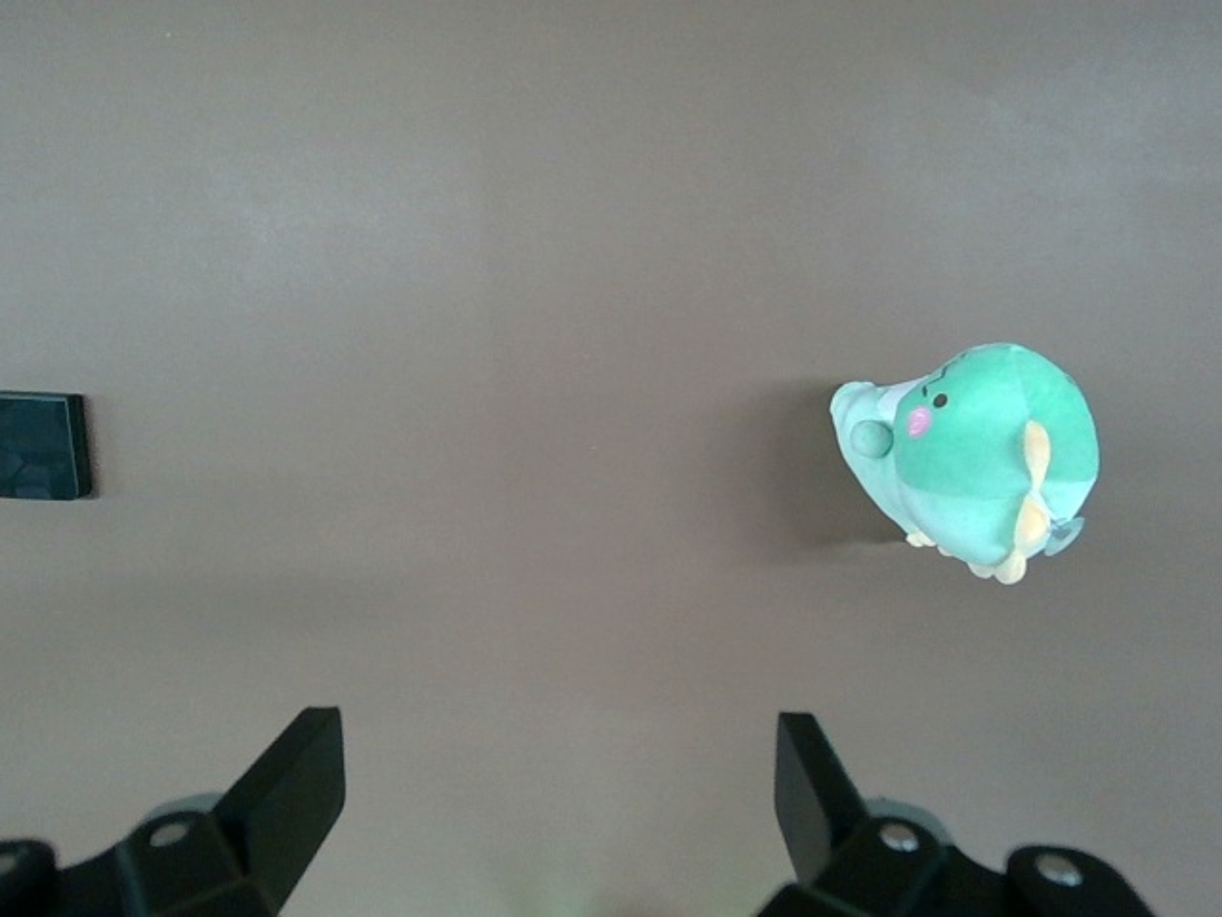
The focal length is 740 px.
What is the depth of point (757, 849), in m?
0.644
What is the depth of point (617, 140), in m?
0.522
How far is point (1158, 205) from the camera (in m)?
0.519
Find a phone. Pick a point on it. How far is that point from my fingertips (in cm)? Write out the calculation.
Where the fingertips would meet: pixel (567, 730), depth ≈ 16.4 cm
Phone: pixel (42, 446), depth ≈ 56.9 cm
Ahead = object depth − fingertip depth = 56.9 − 16.4 = 40.5 cm
Right of the fingertips ≈ -43.5 cm
Down from the fingertips ≈ -7.2 cm
Distance = √(ahead² + right² + down²) = √(40.5² + (-43.5)² + (-7.2)²) = 59.9 cm
